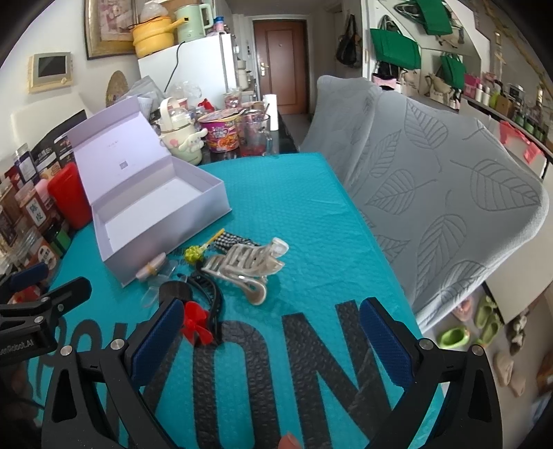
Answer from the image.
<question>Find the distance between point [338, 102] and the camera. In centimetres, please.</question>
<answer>About 69.2 centimetres.</answer>
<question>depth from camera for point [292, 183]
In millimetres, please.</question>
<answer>About 390 millimetres.</answer>
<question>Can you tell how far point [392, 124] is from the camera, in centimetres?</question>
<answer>About 36.9 centimetres.</answer>
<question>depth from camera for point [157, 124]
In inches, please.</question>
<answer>About 17.3 inches.</answer>
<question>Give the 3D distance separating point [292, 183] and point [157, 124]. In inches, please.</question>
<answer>About 15.2 inches.</answer>
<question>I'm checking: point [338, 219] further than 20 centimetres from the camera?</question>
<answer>Yes.</answer>
